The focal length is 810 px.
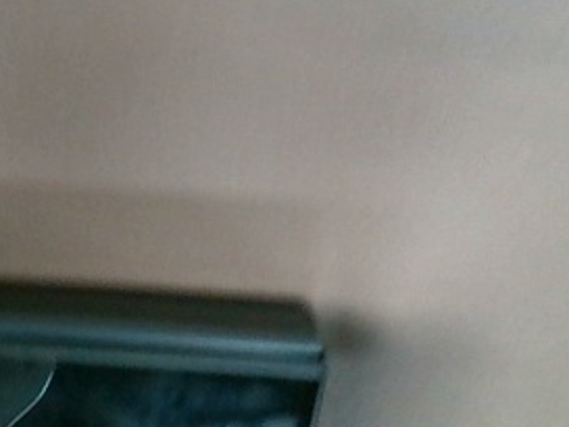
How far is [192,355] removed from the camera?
132 mm

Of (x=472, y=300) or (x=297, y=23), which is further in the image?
(x=472, y=300)

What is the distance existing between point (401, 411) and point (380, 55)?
0.071 metres

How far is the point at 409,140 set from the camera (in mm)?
134

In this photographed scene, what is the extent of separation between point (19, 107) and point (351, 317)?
2.72 inches

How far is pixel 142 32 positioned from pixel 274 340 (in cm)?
5.5

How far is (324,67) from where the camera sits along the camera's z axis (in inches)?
4.94

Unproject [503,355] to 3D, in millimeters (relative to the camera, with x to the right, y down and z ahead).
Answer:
(39, 26, 157)

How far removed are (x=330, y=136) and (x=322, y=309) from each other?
0.109ft

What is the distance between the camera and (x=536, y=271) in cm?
14.9

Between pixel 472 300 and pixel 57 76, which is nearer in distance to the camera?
pixel 57 76

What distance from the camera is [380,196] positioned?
0.138m

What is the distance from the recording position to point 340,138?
0.432 feet

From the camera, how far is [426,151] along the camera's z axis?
0.135 metres

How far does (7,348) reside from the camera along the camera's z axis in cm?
12.7

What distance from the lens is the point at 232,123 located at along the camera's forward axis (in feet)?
0.420

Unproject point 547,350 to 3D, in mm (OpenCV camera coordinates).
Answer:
(47, 25, 158)

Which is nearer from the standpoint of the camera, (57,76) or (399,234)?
(57,76)

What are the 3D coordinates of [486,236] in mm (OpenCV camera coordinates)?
(34, 4, 144)

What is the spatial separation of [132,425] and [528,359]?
0.242 ft

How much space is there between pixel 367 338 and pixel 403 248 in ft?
0.063
